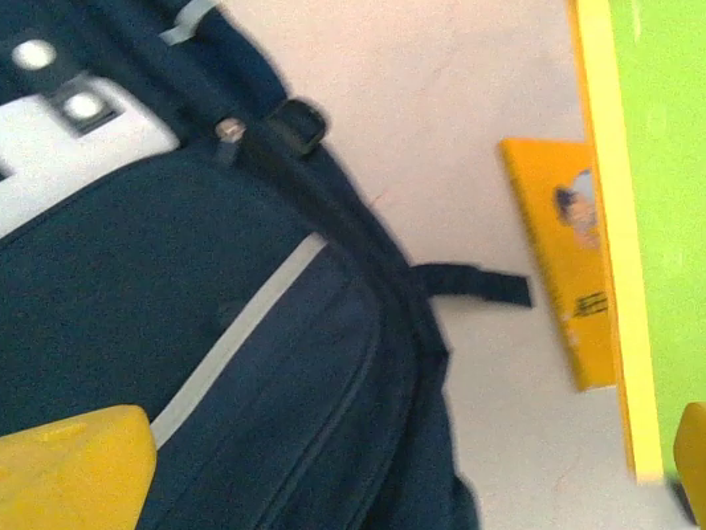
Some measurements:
**Question:** Towing the thin white strip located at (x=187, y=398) and the book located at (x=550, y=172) away from the lens together, is the book the trailing one?
a) yes
b) no
**Answer:** b

**Question:** With x counting up from the image's left edge, would assigning the thin white strip's x to the book by mistake give an x that is too large or too small?
a) too small
b) too large
**Answer:** a

**Question:** If the robot finishes with the thin white strip and moves on to the book, is its sideways motion in the image to the left or right?
a) left
b) right
**Answer:** b

**Question:** In 'the book is ___ the camera than the thin white strip', which phrase, closer to or farther from, would make the sentence wrong?
a) closer to
b) farther from
**Answer:** a

**Question:** Were the photo printed and hung upside down on a wall, which of the silver zip slider or the thin white strip would be seen nearer the floor?
a) the silver zip slider
b) the thin white strip
**Answer:** a

